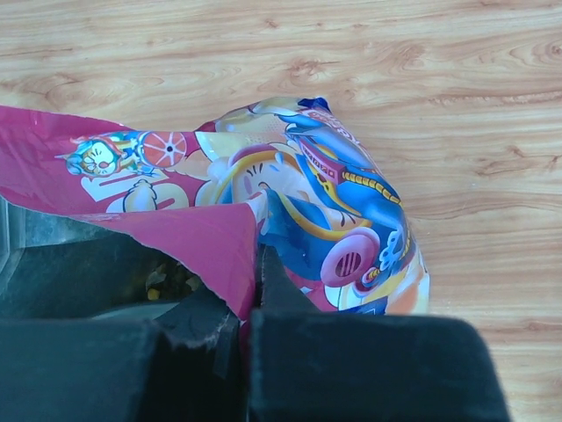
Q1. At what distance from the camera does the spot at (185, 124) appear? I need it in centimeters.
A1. 43.7 cm

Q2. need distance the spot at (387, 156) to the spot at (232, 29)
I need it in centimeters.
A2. 23.8 cm

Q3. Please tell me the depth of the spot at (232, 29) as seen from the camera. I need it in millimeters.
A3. 448 mm

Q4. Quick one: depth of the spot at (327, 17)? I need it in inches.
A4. 17.4 in

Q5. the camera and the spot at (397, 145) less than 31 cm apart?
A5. no

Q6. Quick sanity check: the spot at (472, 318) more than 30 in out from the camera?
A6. no

